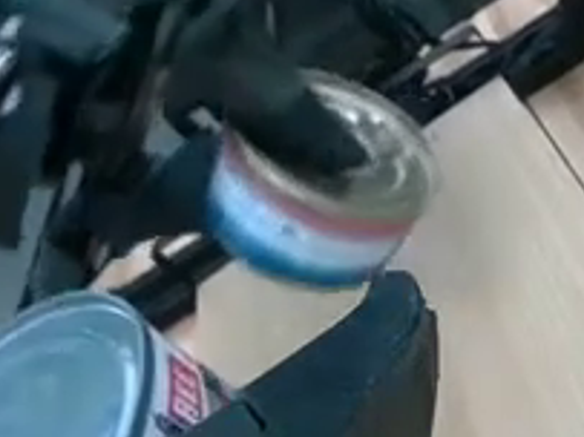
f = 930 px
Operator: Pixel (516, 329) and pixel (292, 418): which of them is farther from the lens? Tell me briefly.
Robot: Pixel (516, 329) is further.
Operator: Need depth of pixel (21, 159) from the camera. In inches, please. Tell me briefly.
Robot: Close to 12.4 in.
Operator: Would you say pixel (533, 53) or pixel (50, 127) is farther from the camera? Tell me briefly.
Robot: Farther: pixel (533, 53)
